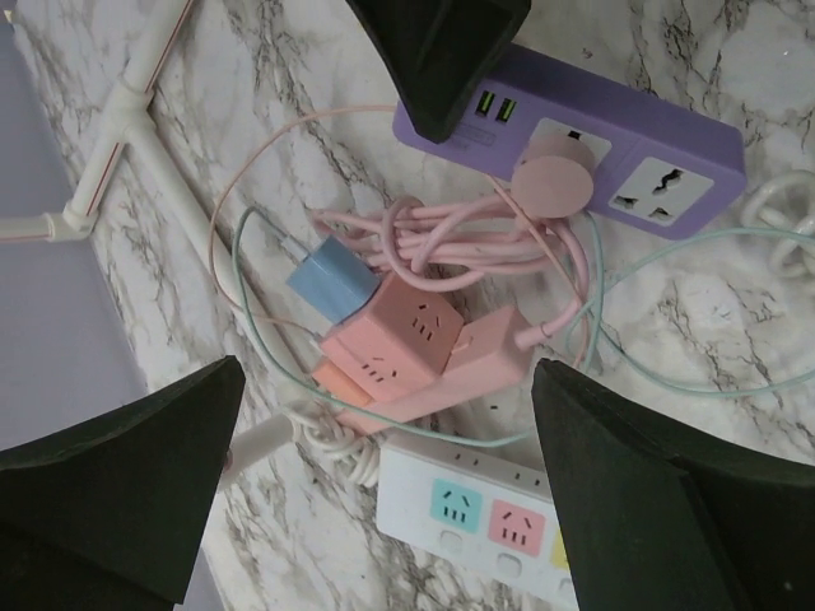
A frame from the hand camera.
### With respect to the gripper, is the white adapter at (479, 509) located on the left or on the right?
right

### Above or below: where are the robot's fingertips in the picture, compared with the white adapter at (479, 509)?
above

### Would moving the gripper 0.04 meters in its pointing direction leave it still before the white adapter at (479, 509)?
no

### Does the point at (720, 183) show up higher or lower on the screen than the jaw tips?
higher

